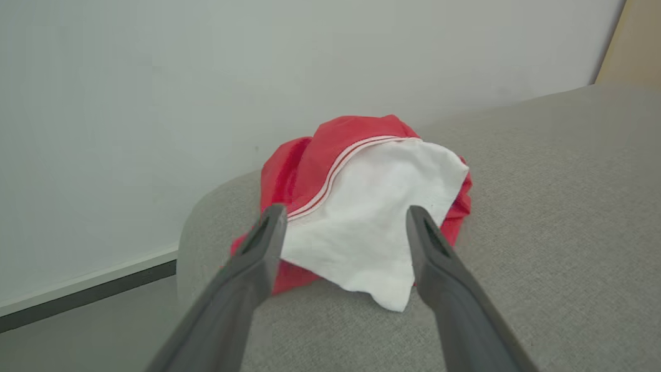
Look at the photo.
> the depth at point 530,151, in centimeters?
35.3 centimeters
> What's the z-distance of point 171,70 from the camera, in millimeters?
513 millimeters
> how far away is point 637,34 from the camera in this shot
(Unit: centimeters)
78.6 centimeters
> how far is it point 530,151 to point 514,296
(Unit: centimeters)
22.7 centimeters
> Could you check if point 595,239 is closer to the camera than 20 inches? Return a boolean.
true
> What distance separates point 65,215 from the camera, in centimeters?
55.2 centimeters
